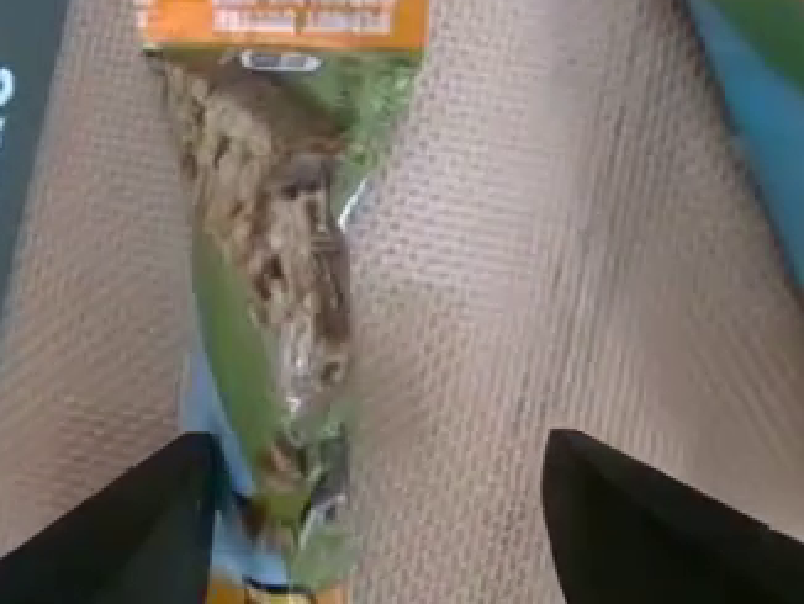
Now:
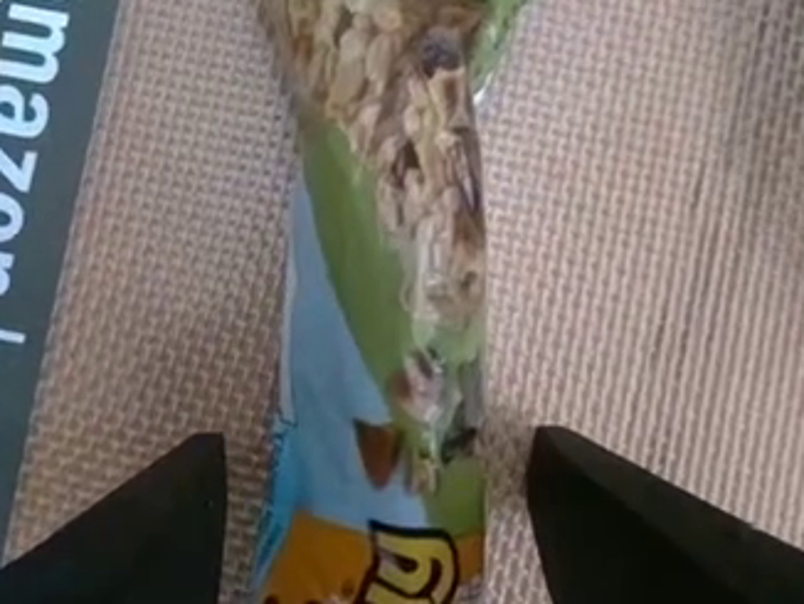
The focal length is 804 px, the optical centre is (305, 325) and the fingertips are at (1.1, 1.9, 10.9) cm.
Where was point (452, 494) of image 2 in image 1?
[310, 555]
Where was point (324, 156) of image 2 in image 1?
[205, 265]
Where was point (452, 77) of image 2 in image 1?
[313, 199]
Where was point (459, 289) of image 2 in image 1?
[320, 379]
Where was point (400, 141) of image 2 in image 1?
[267, 255]
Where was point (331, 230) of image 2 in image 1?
[210, 328]
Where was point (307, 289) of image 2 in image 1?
[196, 372]
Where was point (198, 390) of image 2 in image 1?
[112, 449]
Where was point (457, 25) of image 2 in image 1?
[318, 152]
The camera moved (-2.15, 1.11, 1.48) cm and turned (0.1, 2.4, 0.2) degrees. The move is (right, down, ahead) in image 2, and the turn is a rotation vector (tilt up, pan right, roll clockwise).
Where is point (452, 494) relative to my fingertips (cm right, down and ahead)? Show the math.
In image 1: (310, 555)
Lens distortion: small
Corrected for the turn = (310, 555) rotated by (-0.1, -2.4, -0.2) degrees = (277, 557)
Disparity in x = 277 - 452 = -175 px
Pixels from centre = 277 - 305 = -28 px
Depth = (focal length · move right - pixels from centre · move ahead) / disparity = (804 · (-2.15) - (-28) · 1.48) / (-175) = (-1728.6 - (-41.44)) / (-175) = -1687.16 / (-175) = 9.6 cm
Right of the camera = (x - centre x) · depth / focal length = (452 - 305) · 9.6 / 804 = 1.8 cm
Down from the camera = (y - centre y) · depth / focal length = (494 - 325) · 9.6 / 804 = 2.0 cm
From the fingertips = (right, down, depth) - fingertips = (1.8, 2.0, 9.6) - (1.1, 1.9, 10.9) = (0.7, 0.1, -1.3) cm
Is that point where the fingertips would close? yes
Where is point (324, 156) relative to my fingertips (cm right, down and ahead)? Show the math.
In image 1: (205, 265)
Lens distortion: small
Corrected for the turn = (205, 265) rotated by (-0.1, -2.4, -0.2) degrees = (170, 266)
Disparity in x = 170 - 324 = -154 px
Pixels from centre = 170 - 305 = -135 px
Depth = (focal length · move right - pixels from centre · move ahead) / disparity = (804 · (-2.15) - (-135) · 1.48) / (-154) = (-1728.6 - (-199.8)) / (-154) = -1528.8 / (-154) = 9.9 cm
Right of the camera = (x - centre x) · depth / focal length = (324 - 305) · 9.9 / 804 = 0.2 cm
Down from the camera = (y - centre y) · depth / focal length = (156 - 325) · 9.9 / 804 = -2.1 cm
From the fingertips = (right, down, depth) - fingertips = (0.2, -2.1, 9.9) - (1.1, 1.9, 10.9) = (-0.9, -4.0, -1.0) cm
Is that point where the fingertips would close? no
